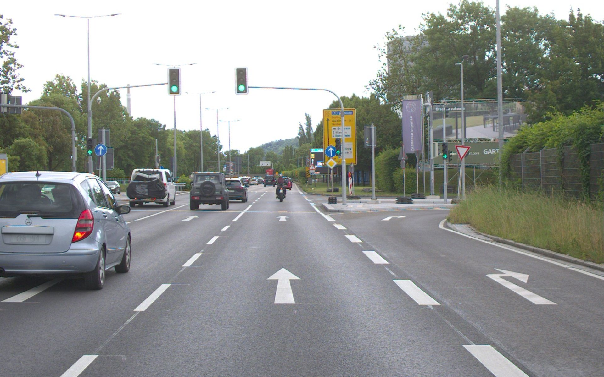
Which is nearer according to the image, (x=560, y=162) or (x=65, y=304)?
(x=65, y=304)

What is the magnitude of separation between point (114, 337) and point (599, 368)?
14.8ft

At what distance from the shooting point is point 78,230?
13.3 metres

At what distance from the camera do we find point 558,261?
764 inches

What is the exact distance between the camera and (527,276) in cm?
1670

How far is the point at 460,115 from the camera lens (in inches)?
3103

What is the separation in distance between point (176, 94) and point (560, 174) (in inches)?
962

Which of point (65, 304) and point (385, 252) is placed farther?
point (385, 252)

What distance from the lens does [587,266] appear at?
1952 centimetres

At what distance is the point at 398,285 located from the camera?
1561cm

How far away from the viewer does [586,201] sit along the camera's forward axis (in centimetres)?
2591

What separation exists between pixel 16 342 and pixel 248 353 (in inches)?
88.9

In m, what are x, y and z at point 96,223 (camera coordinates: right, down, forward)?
(-2.56, 0.48, 13.57)

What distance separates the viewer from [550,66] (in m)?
79.0

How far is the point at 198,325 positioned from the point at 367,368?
3042mm

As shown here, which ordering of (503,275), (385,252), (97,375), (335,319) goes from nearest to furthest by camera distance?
(97,375)
(335,319)
(503,275)
(385,252)

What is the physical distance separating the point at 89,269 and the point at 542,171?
988 inches

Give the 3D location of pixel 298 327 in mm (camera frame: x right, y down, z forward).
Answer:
(-18, 1446, 10981)

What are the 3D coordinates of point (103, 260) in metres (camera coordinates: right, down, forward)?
(-2.51, 0.96, 13.74)

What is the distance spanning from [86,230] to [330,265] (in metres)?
6.33

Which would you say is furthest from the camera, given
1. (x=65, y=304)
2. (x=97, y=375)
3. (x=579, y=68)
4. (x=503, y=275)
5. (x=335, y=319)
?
(x=579, y=68)

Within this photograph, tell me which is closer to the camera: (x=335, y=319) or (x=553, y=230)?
(x=335, y=319)

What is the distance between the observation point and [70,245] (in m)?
13.2
